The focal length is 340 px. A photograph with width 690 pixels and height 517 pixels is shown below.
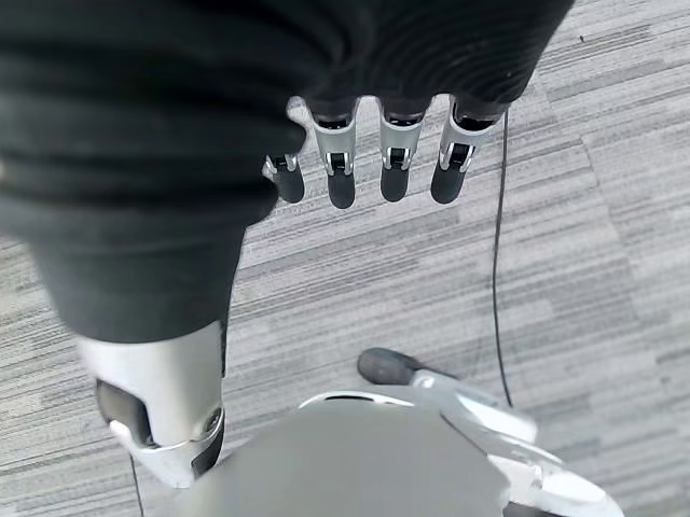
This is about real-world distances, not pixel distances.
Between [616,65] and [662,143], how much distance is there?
14.7cm

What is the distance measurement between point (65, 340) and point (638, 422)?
913 mm

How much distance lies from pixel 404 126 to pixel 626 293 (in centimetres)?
54.9

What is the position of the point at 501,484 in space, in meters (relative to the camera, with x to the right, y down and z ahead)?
(0.063, 0.076, 0.124)

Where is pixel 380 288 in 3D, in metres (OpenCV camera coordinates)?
(0.082, 0.021, 0.544)

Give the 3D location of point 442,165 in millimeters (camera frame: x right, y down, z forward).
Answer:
(53, -52, 160)

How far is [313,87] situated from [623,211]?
2.076 ft

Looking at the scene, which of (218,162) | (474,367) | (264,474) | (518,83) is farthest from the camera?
(474,367)

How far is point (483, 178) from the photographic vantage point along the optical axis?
546 millimetres

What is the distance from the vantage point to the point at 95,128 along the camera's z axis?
4.4 centimetres

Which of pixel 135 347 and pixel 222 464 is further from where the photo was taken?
pixel 222 464

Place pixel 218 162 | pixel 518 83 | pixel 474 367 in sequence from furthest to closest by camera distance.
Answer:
pixel 474 367 → pixel 518 83 → pixel 218 162

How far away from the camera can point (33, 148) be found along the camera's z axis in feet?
0.140

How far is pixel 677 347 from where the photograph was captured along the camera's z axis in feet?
1.587

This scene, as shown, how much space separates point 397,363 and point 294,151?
479 millimetres

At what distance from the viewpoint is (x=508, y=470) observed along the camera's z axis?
0.434 feet

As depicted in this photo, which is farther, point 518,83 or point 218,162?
point 518,83

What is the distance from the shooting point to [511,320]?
1.692ft

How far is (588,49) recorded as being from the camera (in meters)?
0.547

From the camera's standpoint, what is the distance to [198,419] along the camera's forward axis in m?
0.081

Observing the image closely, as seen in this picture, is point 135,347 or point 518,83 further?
point 518,83

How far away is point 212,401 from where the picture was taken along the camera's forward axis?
8.3cm

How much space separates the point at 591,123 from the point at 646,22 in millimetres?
209
